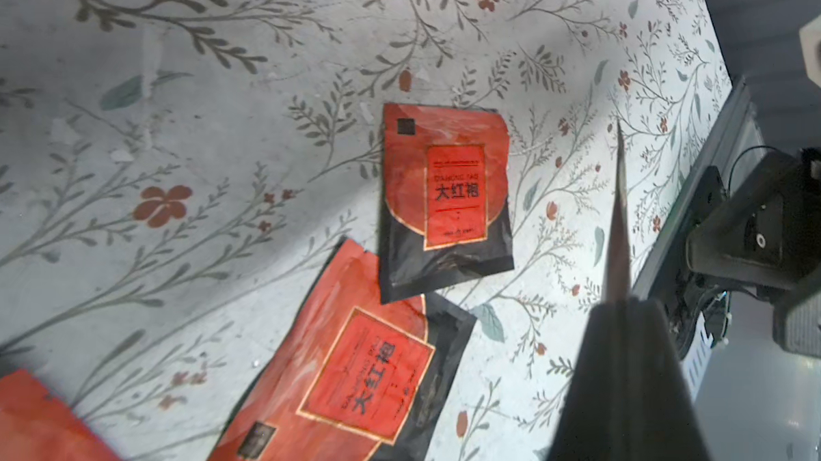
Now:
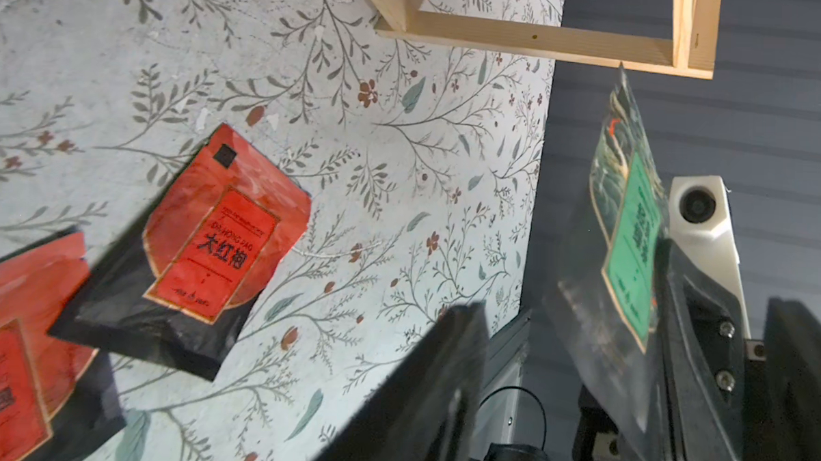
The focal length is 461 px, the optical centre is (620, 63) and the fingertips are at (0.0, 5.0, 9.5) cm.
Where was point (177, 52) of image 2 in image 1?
[303, 76]
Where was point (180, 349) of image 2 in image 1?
[476, 263]
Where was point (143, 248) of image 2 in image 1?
[400, 222]
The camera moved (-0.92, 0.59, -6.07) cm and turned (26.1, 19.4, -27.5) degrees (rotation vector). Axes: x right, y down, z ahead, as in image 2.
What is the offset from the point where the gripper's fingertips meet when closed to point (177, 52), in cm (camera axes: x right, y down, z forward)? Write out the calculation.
Match in image 1: (303, 76)
Lens distortion: small
With the camera's turn undone = (303, 76) rotated by (-26.1, -19.4, 27.5) degrees = (-44, 69)
Shift in x = -44 - 177 = -221 px
Pixels from centre = -44 - 620 = -664 px
Depth = (focal length * move right - pixels from centre * move ahead) / shift = (461 * (-0.92) - (-664) * (-6.07)) / (-221) = (-424.12 - 4030.48) / (-221) = -4454.6 / (-221) = 20.2 cm
Right of the camera = (x - centre x) * depth / focal length = (177 - 620) * 20.2 / 461 = -19.4 cm
Down from the camera = (y - centre y) * depth / focal length = (52 - 63) * 20.2 / 461 = -0.5 cm
Offset = (right, down, depth) - fingertips = (-19.4, -0.5, 20.2) - (0.0, 5.0, 9.5) = (-19.4, -5.5, 10.7) cm
Between the fingers? no
